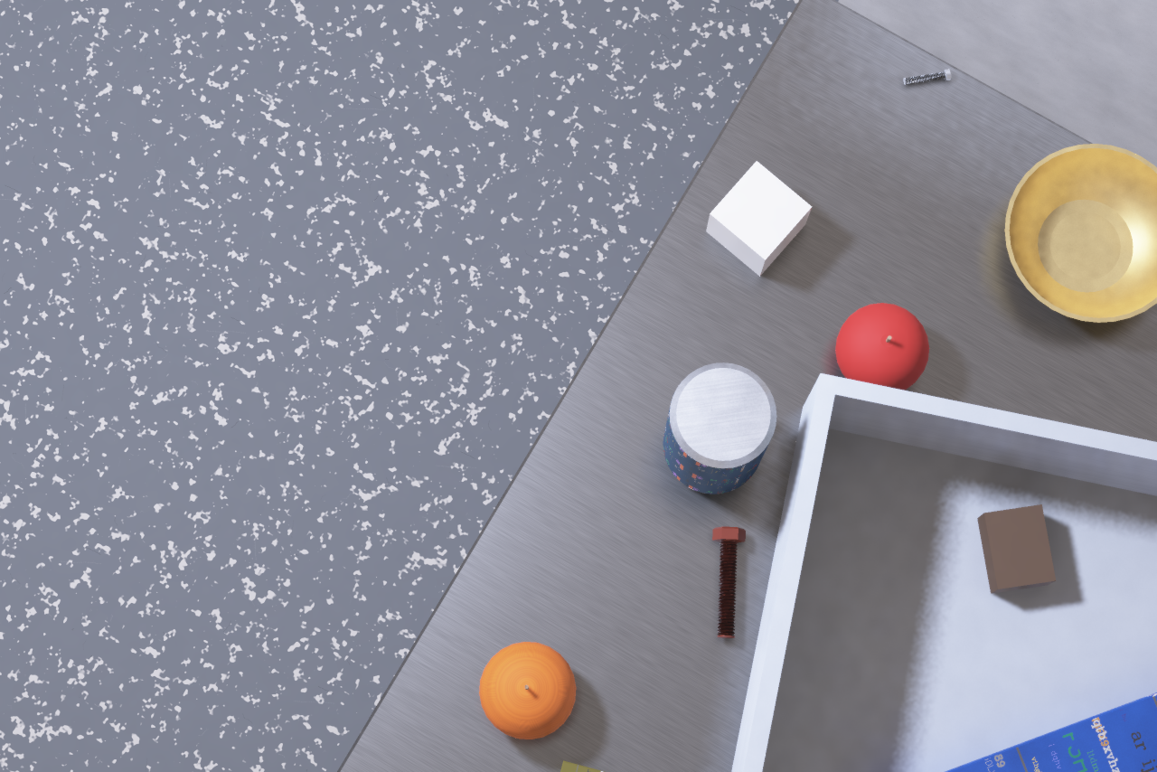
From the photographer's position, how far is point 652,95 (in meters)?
2.36

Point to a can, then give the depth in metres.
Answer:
(719, 428), 1.489 metres

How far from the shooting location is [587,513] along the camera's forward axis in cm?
160.2

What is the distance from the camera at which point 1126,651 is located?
1583 millimetres

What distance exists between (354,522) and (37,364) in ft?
1.12

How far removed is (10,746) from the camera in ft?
7.37

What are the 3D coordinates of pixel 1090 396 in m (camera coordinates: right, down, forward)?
(0.341, 0.007, 1.616)

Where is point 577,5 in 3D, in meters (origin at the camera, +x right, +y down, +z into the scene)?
(-0.001, -0.372, 2.378)

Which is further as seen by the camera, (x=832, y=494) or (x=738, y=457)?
(x=832, y=494)

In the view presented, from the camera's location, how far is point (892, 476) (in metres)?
1.60

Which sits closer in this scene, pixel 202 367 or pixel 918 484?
pixel 918 484

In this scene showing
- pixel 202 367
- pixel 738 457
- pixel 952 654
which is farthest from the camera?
pixel 202 367

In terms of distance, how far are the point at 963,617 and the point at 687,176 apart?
0.85 metres

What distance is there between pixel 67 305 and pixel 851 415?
102.4 cm

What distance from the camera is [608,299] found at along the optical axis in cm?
232.4

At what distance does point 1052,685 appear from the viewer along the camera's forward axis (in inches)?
62.14

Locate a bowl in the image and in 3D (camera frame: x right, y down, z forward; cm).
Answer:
(1086, 232), at (34.2, -10.3, 163.3)

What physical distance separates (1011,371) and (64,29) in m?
1.14

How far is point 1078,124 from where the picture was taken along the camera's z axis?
2.05 metres
